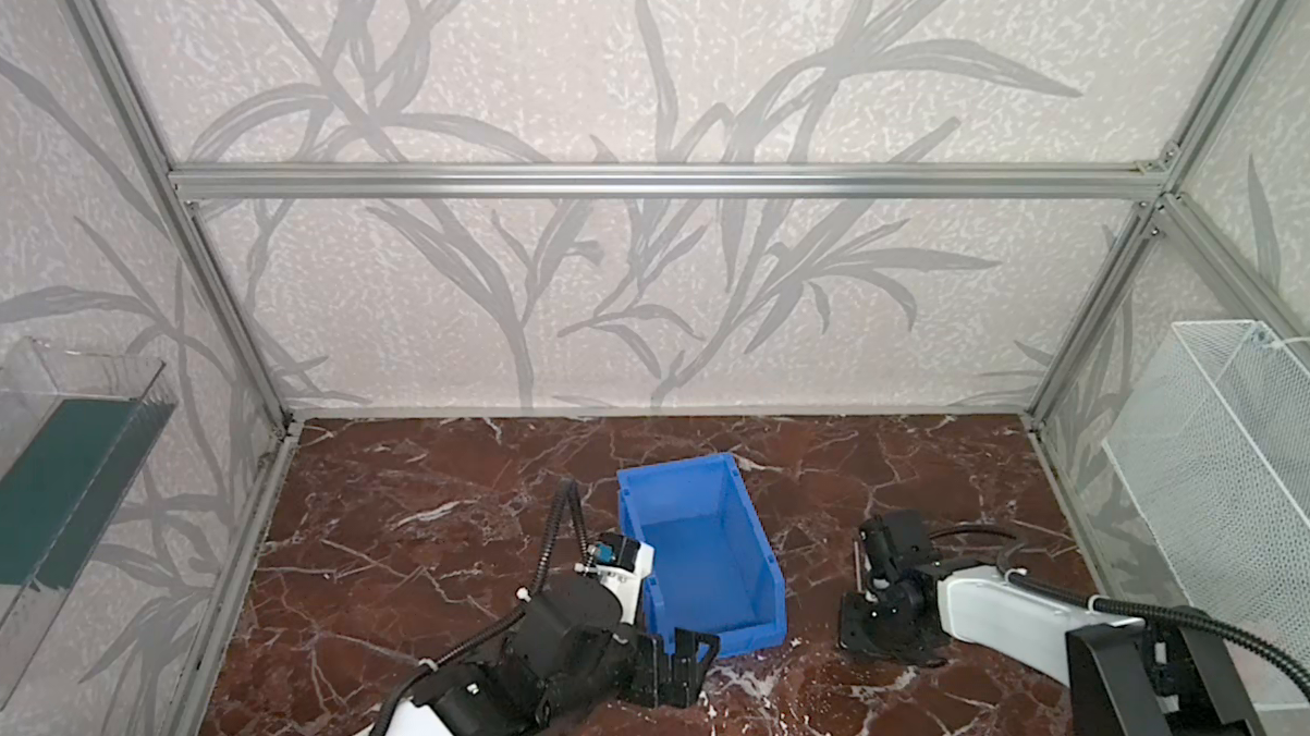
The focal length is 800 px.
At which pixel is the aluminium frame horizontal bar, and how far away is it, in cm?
(1092, 181), 95.6 cm
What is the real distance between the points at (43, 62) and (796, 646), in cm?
101.3
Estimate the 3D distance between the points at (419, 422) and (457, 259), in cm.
27.9
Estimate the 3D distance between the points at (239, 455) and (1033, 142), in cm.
114.0
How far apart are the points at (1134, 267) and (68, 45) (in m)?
1.261
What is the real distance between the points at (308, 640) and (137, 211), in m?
0.544
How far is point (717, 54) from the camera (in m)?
0.875
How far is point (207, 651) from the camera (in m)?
1.022
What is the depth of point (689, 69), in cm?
88.7
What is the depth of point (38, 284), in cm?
78.5
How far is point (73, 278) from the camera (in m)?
0.833
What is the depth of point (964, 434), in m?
1.216
